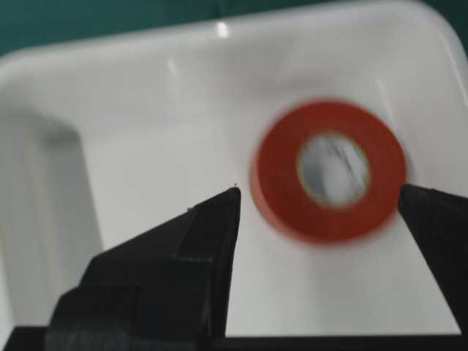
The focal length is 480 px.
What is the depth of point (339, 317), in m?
0.234
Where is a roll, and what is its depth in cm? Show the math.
Pixel: (328, 179)
Endpoints: (305, 240), (351, 104)
Size in pixels = √((351 - 305)² + (240 - 104)²) = 144 px
Real size ≈ 6.9 cm
Distance from the camera = focal length · real size / size in pixels = 480 · 6.9 / 144 = 23.0 cm
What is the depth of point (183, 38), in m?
0.205
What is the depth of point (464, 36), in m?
0.278
